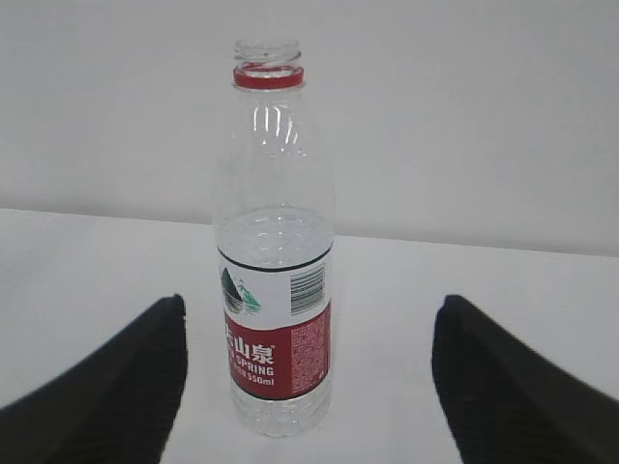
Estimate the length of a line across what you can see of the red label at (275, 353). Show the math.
Real span ≈ 5.8 cm
Edge pixels: (229, 359), (329, 348)
Span in pixels = sqrt((329 - 229)^2 + (359 - 348)^2) = 101 px
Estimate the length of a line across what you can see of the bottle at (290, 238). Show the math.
Real span ≈ 5.9 cm
Edge pixels: (216, 237), (333, 239)
Span in pixels = sqrt((333 - 216)^2 + (239 - 237)^2) = 117 px
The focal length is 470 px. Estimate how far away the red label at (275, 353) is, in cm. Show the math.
Distance = focal length * real span / span in pixels = 470 * 5.8 / 101 = 27.0 cm
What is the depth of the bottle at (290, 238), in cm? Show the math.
Distance = focal length * real span / span in pixels = 470 * 5.9 / 117 = 23.7 cm
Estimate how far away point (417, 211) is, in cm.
49.6
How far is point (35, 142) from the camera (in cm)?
52.3
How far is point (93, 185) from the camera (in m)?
0.538
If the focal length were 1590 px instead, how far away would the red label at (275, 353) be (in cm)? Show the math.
Distance = focal length * real span / span in pixels = 1590 * 5.8 / 101 = 91.3 cm
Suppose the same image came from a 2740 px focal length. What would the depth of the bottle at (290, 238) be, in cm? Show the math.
Distance = focal length * real span / span in pixels = 2740 * 5.9 / 117 = 138.2 cm
